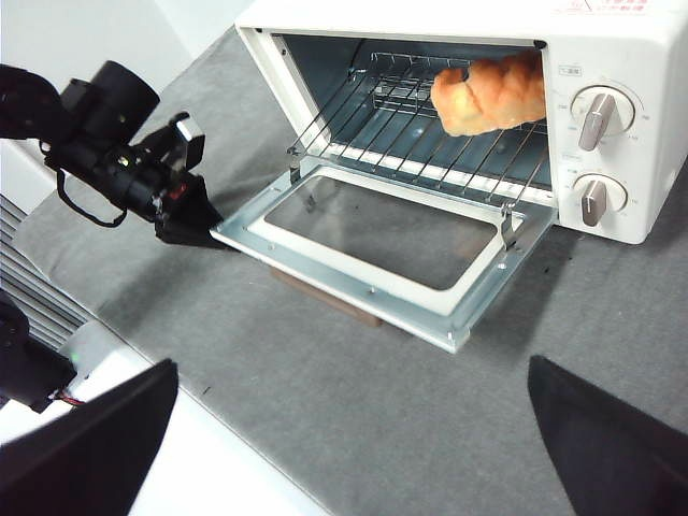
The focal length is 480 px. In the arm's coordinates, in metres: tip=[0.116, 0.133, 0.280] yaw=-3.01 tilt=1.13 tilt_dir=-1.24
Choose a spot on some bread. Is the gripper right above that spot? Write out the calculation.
Bread: at (489, 94)
Where the gripper would land: below the image
Gap right in the image ≈ 0.061 m
Gap up in the image ≈ 0.273 m
Image right, in the arm's axes = (cos(yaw), sin(yaw)) = (cos(-3.01), sin(-3.01)) = (-0.991, -0.131)
Image up, in the arm's axes = (-sin(yaw), cos(yaw)) = (0.131, -0.991)
Move = gap right × image right + gap up × image up = 0.061 × (-0.991, -0.131) + 0.273 × (0.131, -0.991) = (-0.025, -0.279) m
New position = tip + move = (0.116, 0.133) + (-0.025, -0.279) = (0.091, -0.146) m
Length of the move = √((-0.025)² + (-0.279)²) = 0.280 m
Lined up (within 0.02 m)? 0.280 ≥ 0.02, so no
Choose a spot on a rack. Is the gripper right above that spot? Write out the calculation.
Rack: at (409, 119)
Where the gripper would land: below the image
Gap right in the image ≈ -0.015 m
Gap up in the image ≈ 0.384 m
Image right, in the arm's axes = (cos(yaw), sin(yaw)) = (cos(-3.01), sin(-3.01)) = (-0.991, -0.131)
Image up, in the arm's axes = (-sin(yaw), cos(yaw)) = (0.131, -0.991)
Move = gap right × image right + gap up × image up = -0.015 × (-0.991, -0.131) + 0.384 × (0.131, -0.991) = (0.065, -0.379) m
New position = tip + move = (0.116, 0.133) + (0.065, -0.379) = (0.181, -0.246) m
Length of the move = √(0.065² + (-0.379)²) = 0.385 m
Lined up (within 0.02 m)? 0.385 ≥ 0.02, so no
